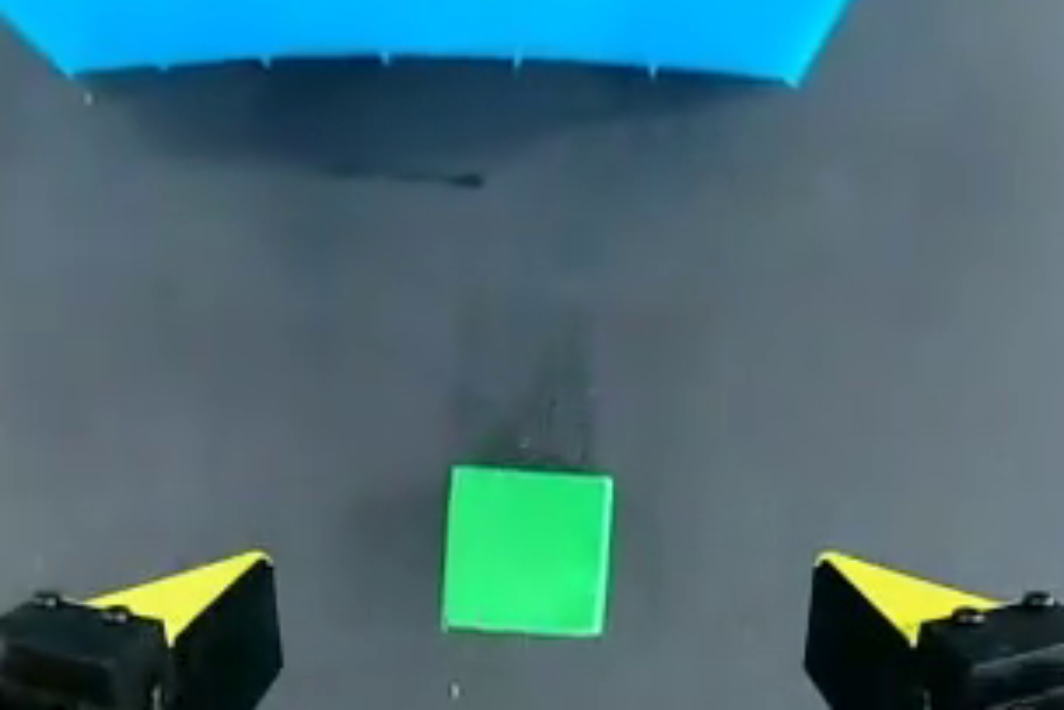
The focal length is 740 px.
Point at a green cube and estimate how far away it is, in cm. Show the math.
Location: (526, 533)
Edges: (445, 546), (606, 557)
Size in the image = √((606 - 445)² + (557 - 546)²) = 161 px
Physical size ≈ 2.8 cm
Distance = focal length × physical size / size in the image = 740 × 2.8 / 161 = 12.9 cm
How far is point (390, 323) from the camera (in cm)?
16.3
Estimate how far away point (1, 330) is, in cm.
16.0
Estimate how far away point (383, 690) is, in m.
0.143
